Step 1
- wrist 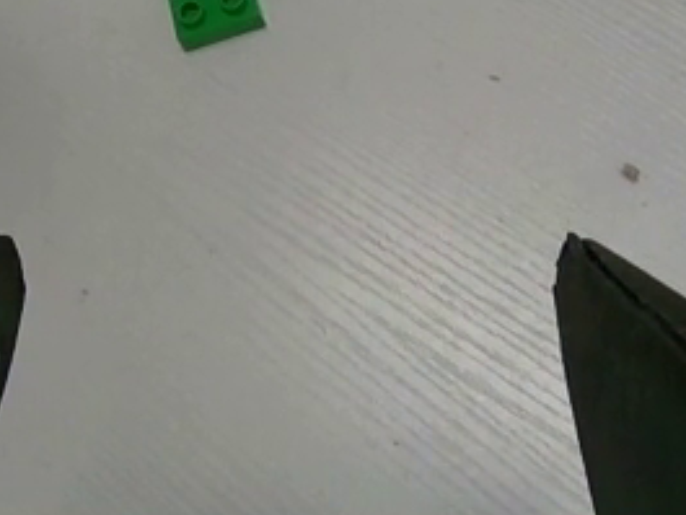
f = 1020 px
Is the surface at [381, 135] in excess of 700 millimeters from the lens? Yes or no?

no

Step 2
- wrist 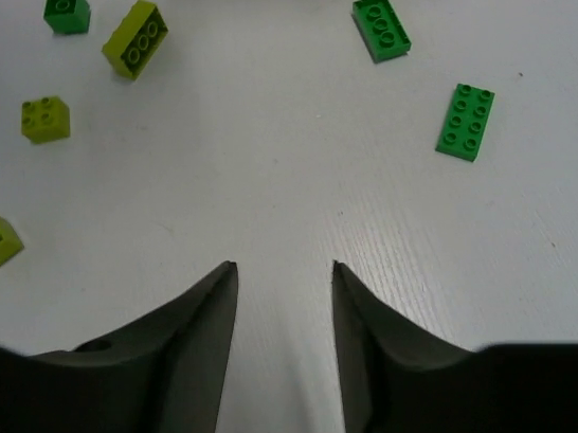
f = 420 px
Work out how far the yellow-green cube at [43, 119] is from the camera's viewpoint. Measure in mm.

359 millimeters

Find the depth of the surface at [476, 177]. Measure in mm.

323 millimeters

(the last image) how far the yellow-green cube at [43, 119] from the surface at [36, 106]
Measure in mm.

17 millimeters

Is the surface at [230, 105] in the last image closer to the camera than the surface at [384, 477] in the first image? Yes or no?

no

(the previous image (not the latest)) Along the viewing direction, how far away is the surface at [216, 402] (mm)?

333 millimeters

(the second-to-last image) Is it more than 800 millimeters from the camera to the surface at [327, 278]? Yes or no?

no

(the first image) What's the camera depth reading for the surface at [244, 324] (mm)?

338 millimeters

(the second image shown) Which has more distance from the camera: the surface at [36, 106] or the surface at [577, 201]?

the surface at [36, 106]

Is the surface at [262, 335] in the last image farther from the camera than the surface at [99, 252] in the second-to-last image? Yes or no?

no

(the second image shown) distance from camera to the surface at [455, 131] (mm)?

329 millimeters

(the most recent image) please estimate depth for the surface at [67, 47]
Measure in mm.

411 millimeters

